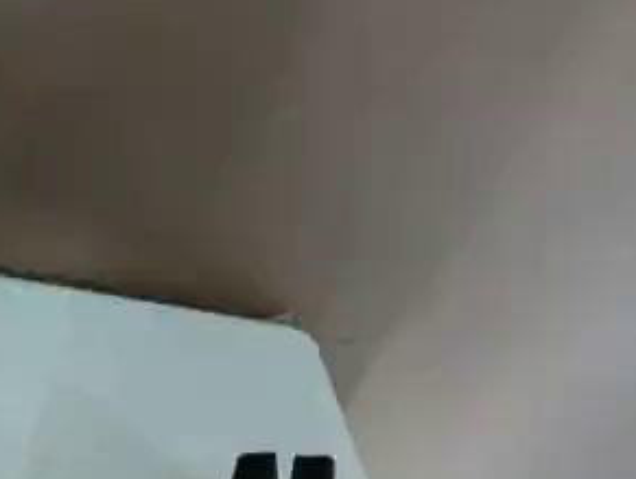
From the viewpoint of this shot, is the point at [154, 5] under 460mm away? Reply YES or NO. YES
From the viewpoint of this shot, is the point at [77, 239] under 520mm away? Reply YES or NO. YES
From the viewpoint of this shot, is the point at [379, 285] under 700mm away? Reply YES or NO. YES
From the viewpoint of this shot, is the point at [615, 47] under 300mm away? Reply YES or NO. YES
